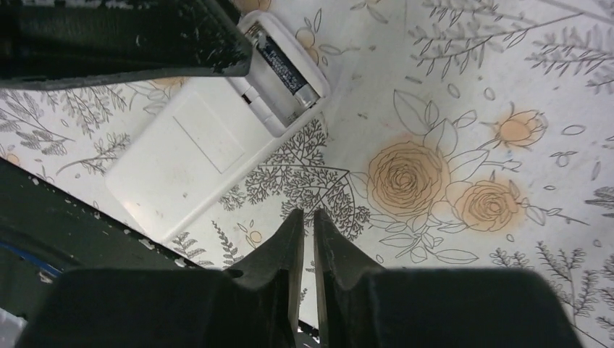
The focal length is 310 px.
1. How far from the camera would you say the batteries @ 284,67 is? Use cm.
approx. 14.2 cm
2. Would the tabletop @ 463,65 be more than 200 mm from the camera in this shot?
no
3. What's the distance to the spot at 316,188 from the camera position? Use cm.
approx. 16.9 cm
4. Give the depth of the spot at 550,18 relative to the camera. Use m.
approx. 0.129 m
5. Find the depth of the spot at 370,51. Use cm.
approx. 14.7 cm
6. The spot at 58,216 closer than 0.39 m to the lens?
yes
